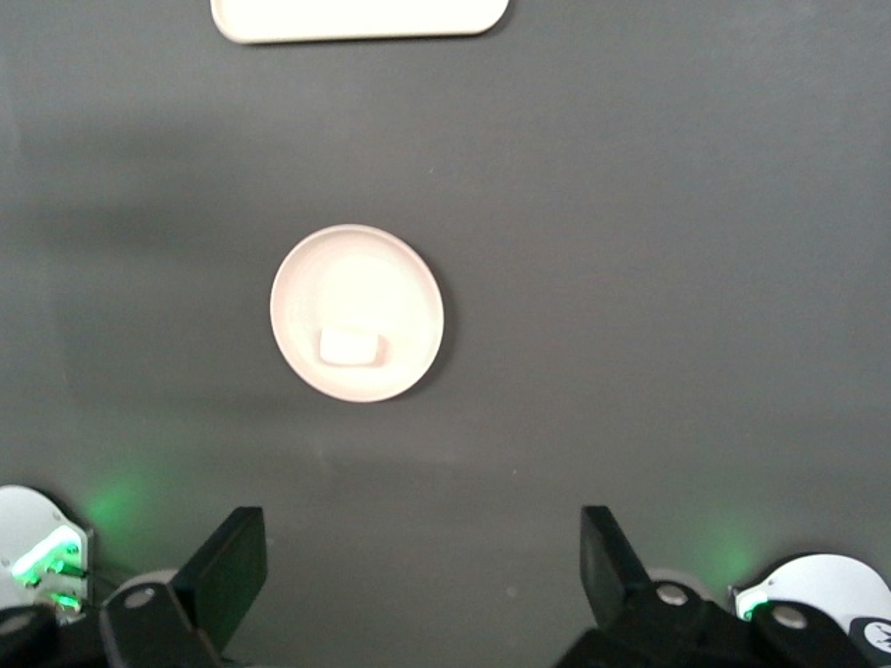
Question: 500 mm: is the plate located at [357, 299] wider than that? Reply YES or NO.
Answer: NO

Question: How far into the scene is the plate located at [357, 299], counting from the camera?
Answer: 605 mm

